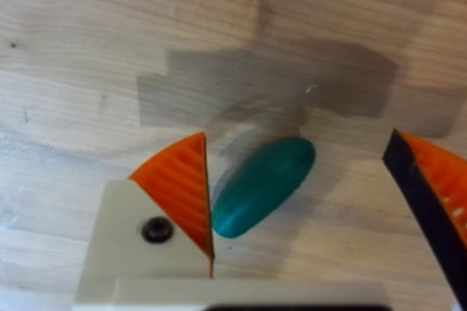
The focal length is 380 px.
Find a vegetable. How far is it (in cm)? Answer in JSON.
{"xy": [264, 187], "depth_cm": 22.2}
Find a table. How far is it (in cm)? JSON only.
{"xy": [30, 80], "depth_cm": 21.2}
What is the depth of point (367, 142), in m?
0.227
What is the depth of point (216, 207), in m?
0.243
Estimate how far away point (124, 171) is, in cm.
24.5
